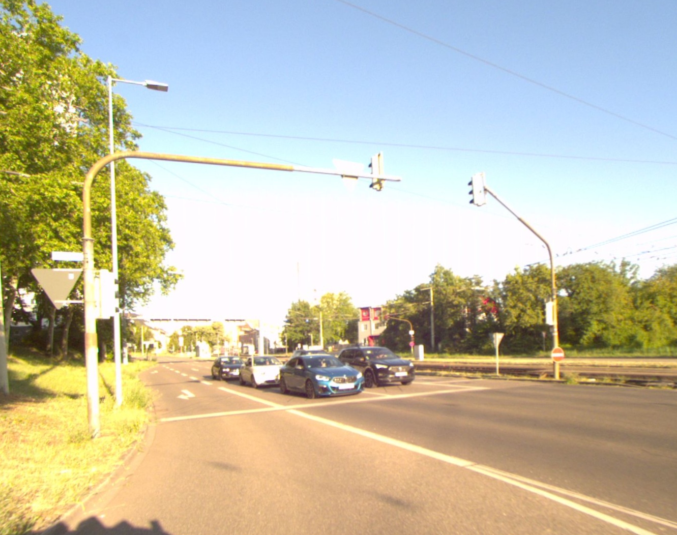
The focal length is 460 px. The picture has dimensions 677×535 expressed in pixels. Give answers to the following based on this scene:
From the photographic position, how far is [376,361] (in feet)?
58.9

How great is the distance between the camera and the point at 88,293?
8.54 meters

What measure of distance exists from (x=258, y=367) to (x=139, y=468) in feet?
46.6

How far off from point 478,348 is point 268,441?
5764 cm

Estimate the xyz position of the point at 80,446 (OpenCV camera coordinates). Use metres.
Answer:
(-4.19, 2.91, 7.27)

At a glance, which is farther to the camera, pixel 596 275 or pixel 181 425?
pixel 596 275

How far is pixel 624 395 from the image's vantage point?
42.1 ft

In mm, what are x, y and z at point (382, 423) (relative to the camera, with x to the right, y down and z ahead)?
(980, 3451, 9766)

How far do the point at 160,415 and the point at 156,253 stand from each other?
3662cm

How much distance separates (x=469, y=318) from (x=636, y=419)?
5988 centimetres

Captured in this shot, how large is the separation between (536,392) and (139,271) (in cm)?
3792

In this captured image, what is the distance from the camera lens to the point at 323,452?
7.19 metres

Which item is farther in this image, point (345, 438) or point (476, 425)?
point (476, 425)

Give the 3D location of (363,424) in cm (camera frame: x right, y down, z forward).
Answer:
(56, 348, 978)

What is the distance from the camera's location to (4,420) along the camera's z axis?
9546mm

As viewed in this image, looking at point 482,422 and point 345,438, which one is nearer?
point 345,438

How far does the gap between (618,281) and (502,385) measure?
57.6m

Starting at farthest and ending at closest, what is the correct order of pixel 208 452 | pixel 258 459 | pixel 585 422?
pixel 585 422 → pixel 208 452 → pixel 258 459

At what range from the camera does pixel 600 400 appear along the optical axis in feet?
38.7

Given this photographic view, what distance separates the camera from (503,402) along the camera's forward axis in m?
12.2

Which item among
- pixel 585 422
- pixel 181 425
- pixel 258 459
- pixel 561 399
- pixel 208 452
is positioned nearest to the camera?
pixel 258 459

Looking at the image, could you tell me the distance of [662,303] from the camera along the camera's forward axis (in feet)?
196

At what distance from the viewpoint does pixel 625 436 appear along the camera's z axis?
24.0ft
